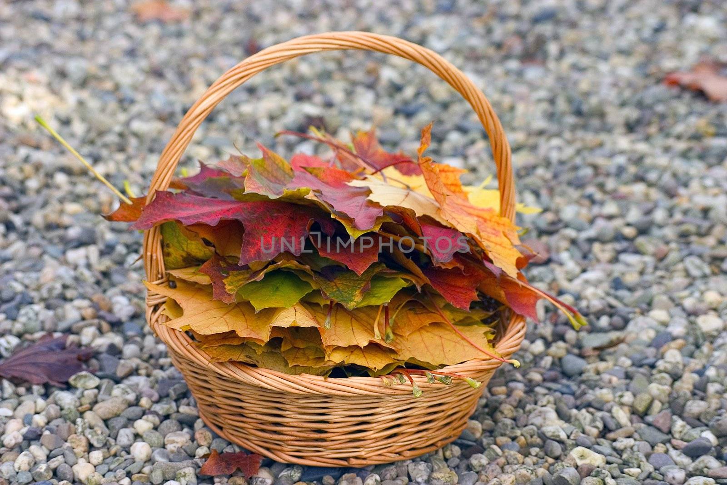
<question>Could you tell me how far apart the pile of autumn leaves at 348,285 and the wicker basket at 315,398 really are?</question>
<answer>It comes to 93 mm.</answer>
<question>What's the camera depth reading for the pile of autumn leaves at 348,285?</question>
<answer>The pile of autumn leaves at 348,285 sits about 859 mm away.</answer>
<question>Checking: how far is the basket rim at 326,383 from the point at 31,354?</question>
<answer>About 331 mm.</answer>
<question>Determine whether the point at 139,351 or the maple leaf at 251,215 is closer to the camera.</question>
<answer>The maple leaf at 251,215, by the look of it.</answer>
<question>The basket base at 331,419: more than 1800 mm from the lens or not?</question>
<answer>no</answer>
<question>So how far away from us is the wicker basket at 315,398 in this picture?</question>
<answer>The camera is 849 mm from the wicker basket at 315,398.</answer>
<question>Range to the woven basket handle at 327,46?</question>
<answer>Maybe 892 mm.</answer>
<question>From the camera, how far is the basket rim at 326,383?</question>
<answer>It's roughly 827 mm from the lens.</answer>
